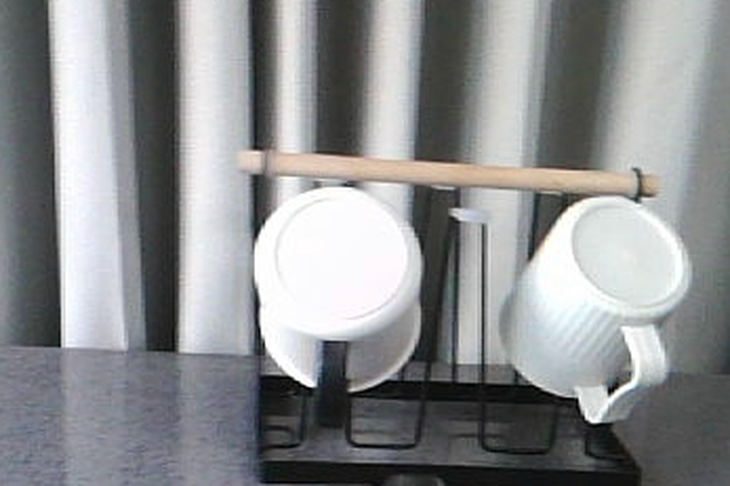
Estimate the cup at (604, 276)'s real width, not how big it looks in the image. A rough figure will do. Around 3 inches, I'd say.
